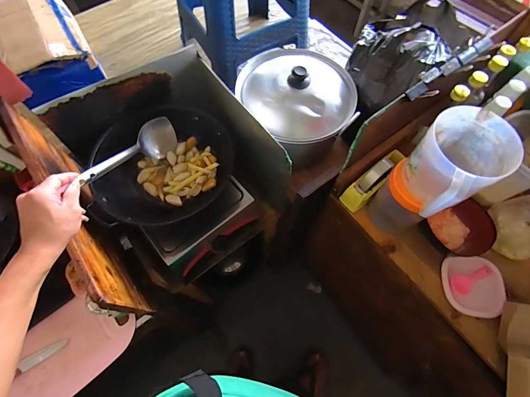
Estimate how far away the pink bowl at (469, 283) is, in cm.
67.7
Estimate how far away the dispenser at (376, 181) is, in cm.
73.3
